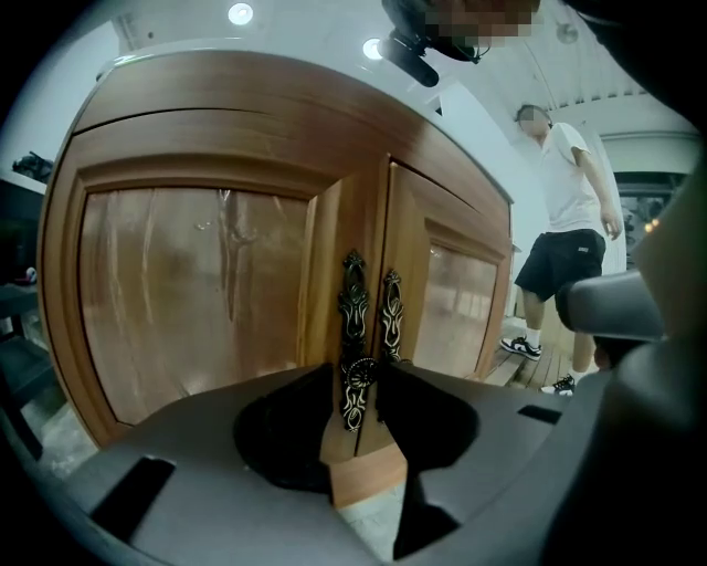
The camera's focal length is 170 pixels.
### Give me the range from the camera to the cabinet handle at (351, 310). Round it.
about 0.10 m

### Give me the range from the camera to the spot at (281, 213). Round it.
about 0.09 m

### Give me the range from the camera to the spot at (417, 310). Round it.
about 0.12 m

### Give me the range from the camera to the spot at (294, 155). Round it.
about 0.08 m

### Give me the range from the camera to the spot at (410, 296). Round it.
about 0.11 m

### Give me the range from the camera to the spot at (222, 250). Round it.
about 0.08 m

